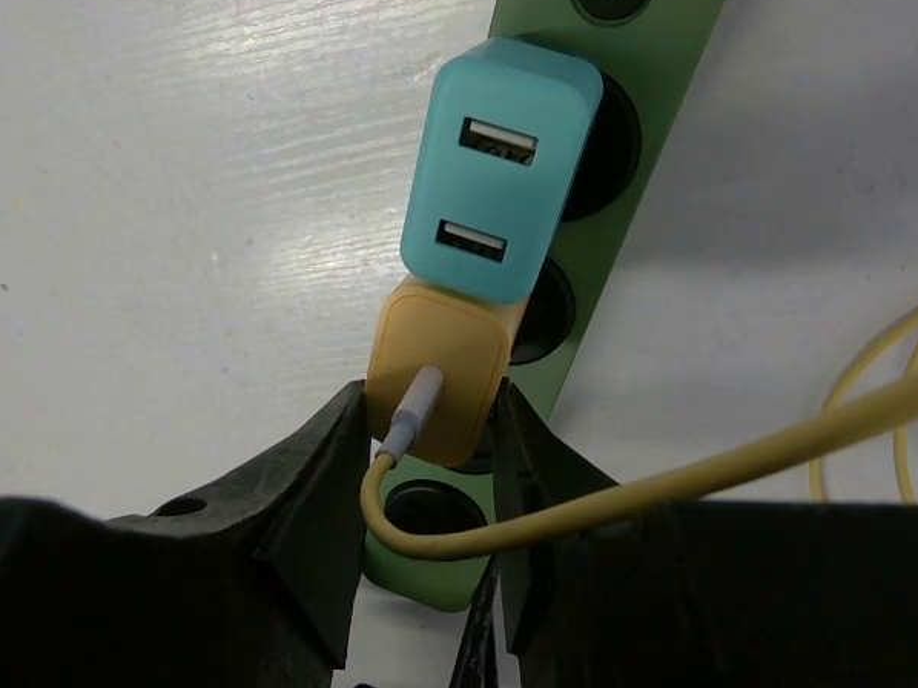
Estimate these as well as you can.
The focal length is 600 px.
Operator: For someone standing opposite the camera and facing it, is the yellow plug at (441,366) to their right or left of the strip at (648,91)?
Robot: Right
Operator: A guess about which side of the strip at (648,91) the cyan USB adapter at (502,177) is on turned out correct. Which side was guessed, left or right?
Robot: Left
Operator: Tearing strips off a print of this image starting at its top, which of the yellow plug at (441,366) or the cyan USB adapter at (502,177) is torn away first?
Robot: The cyan USB adapter
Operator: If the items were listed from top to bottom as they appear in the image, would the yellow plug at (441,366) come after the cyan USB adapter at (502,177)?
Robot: Yes
